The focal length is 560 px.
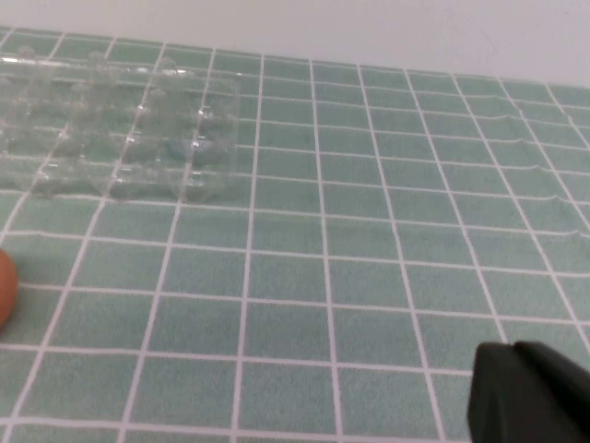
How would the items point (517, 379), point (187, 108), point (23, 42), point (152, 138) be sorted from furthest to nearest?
point (23, 42)
point (187, 108)
point (152, 138)
point (517, 379)

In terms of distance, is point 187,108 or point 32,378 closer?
point 32,378

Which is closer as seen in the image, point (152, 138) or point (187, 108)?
point (152, 138)

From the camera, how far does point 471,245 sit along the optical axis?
36.4 centimetres

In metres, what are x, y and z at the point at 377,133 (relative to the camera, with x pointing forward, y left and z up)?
(0.452, -0.068, 0.081)

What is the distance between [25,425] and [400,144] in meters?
0.32

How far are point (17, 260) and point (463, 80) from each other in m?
0.42

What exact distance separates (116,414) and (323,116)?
294mm

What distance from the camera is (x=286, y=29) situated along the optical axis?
1.711 ft

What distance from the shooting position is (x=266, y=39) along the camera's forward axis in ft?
1.73

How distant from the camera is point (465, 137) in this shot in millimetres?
462

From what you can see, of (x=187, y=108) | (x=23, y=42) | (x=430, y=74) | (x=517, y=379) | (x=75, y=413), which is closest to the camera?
(x=517, y=379)

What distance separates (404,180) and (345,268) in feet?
0.35

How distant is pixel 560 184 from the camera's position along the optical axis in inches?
16.84

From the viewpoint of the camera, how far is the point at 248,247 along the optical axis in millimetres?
337

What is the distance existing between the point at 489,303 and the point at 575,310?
52mm

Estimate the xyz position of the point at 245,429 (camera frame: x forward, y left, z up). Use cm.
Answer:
(25.2, 2.1, -8.8)

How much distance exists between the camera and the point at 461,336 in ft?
1.00

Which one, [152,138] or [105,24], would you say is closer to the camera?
[152,138]

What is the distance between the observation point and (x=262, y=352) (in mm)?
283

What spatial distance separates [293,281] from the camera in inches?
12.62

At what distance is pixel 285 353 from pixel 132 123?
0.750 feet

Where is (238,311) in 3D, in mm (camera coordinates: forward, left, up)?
(300, 29, -42)
